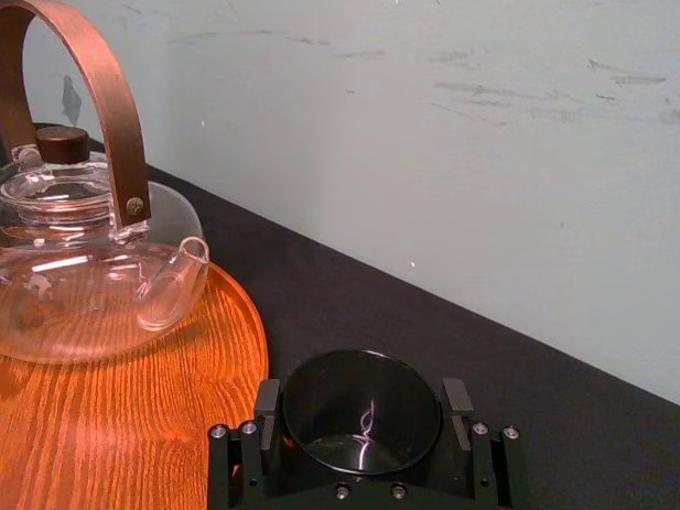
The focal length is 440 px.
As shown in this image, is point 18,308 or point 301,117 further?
point 301,117

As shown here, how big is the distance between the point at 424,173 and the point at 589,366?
0.623ft

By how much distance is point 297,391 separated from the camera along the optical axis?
7.34 inches

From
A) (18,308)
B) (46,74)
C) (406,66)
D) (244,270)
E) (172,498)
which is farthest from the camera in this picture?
(46,74)

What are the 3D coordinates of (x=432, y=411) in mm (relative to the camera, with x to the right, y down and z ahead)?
(38, 65, 177)

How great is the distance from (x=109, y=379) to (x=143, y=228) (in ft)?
0.300

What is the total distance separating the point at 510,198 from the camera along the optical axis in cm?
31.5

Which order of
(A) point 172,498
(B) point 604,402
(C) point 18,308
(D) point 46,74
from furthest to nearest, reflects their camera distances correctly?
(D) point 46,74
(B) point 604,402
(C) point 18,308
(A) point 172,498

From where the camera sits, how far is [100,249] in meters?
0.239

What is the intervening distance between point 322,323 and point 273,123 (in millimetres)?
223

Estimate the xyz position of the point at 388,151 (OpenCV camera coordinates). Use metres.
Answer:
(0.041, -0.087, 0.367)

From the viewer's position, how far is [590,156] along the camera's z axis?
10.82 inches

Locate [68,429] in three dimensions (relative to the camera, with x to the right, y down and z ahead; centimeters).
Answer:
(-14.0, 9.0, 22.2)

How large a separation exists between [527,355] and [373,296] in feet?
0.417

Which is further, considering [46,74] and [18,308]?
[46,74]

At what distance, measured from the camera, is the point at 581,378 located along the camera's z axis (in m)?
0.296

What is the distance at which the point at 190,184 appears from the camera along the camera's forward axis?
56.8cm

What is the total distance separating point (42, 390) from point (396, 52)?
1.068ft

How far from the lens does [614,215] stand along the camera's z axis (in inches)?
10.90

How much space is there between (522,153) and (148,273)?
0.836 ft

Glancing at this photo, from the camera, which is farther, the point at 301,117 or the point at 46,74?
the point at 46,74

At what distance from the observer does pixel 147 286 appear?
244mm

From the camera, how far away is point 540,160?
294 mm
